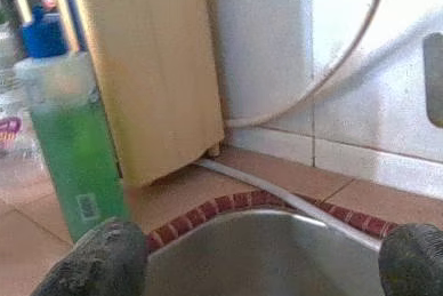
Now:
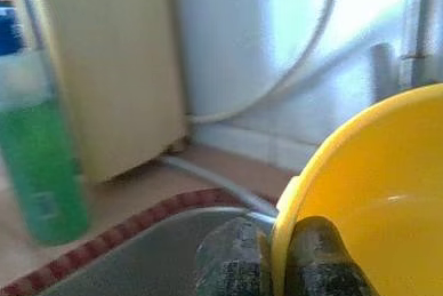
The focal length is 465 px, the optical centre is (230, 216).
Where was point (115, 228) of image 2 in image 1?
[159, 229]
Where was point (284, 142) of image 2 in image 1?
[326, 143]
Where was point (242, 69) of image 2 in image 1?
[282, 70]
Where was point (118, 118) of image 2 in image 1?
[158, 121]
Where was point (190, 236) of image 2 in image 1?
[230, 239]
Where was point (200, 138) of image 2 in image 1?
[236, 142]
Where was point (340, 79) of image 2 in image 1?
[386, 76]
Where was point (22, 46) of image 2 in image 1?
[66, 49]
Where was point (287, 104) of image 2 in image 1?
[329, 104]
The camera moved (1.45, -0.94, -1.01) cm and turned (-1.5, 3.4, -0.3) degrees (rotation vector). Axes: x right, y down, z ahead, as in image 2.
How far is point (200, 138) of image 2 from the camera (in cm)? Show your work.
Match in image 1: (236, 142)
Lens distortion: small
Without the rotation = (236, 142) rotated by (1.5, -3.4, 0.3) degrees = (209, 129)
Disparity in x = 209 - 200 = 9 px, too small to triangulate
Depth ~ 60.5 cm
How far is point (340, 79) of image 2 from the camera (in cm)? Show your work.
Match in image 1: (386, 76)
Lens distortion: small
Without the rotation = (386, 76) rotated by (1.5, -3.4, 0.3) degrees = (358, 66)
Disparity in x = 358 - 340 = 18 px
Pixels from centre = 358 - 230 = 128 px
Depth = (focal length * move right - pixels from centre * move ahead) / disparity = (465 * 1.45 - 128 * (-1.01)) / 18 = (674.25 - (-129.28)) / 18 = 803.53 / 18 = 44.6 cm
